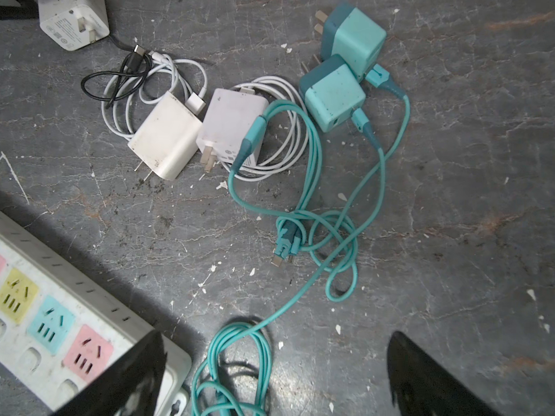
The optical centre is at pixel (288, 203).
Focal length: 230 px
**What is the position of the white plug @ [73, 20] relative to the gripper's fingertip point, as x, y, z in m with camera axes x right, y up, z forward?**
(-0.202, 0.226, 0.138)

**how far away is the white power strip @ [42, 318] from the gripper's fingertips in x, y and z? use m and camera axes x right, y up, z forward, measuring from the fingertips.**
(-0.195, -0.036, 0.100)

